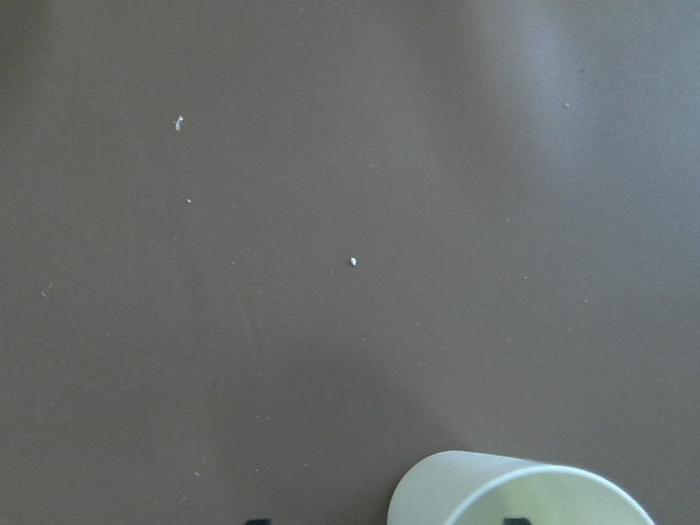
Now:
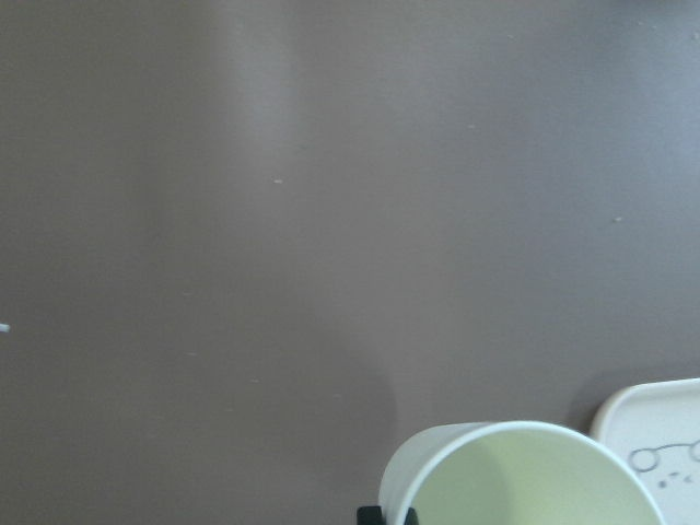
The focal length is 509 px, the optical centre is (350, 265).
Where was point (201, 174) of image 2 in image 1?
[486, 87]
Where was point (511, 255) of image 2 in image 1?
out of view
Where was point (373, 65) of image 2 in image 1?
out of view
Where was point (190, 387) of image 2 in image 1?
[515, 297]
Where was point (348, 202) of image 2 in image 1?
[626, 105]
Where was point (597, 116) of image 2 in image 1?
out of view
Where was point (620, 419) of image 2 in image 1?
out of view
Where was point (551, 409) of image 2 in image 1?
out of view
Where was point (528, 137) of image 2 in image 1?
out of view
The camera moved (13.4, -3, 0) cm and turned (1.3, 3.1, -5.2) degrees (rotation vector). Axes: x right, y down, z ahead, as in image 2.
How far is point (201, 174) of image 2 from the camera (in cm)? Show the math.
Match in image 1: (486, 87)
Lens distortion: small
Corrected for the turn = (486, 87) rotated by (-1.3, -3.1, 5.2) degrees = (471, 114)
Disparity in x = 471 - 201 = 270 px
Pixels from centre = 471 - 350 = 121 px
Depth = (focal length × move right - pixels from centre × move ahead) / disparity = (509 × 13.4 - 121 × 0) / 270 = (6820.6 - 0) / 270 = 6820.6 / 270 = 25.3 cm
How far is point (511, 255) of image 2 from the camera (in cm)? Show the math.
Match in image 1: out of view, so can't triangulate
Estimated depth ≈ 28.3 cm
